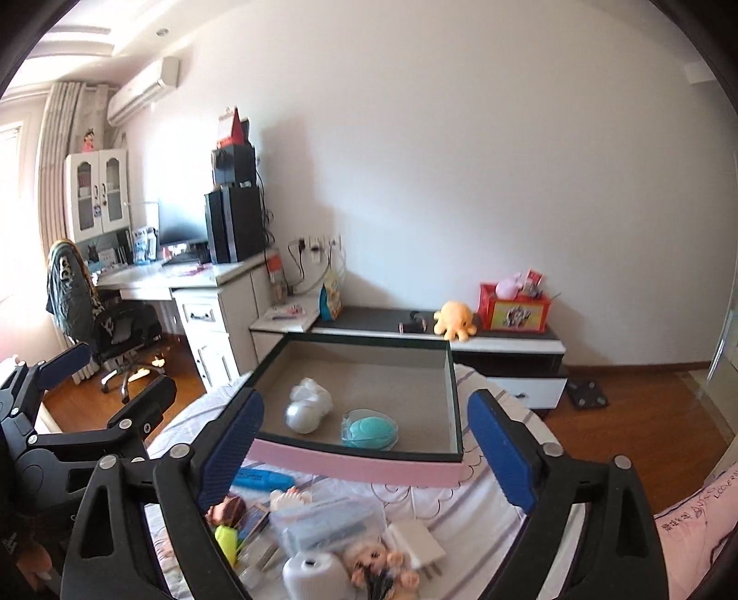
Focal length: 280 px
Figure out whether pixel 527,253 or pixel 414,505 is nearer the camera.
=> pixel 414,505
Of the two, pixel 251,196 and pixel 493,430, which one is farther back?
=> pixel 251,196
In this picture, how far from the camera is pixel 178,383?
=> approx. 60.3 inches
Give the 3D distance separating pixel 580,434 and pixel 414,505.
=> approx. 52.2 inches
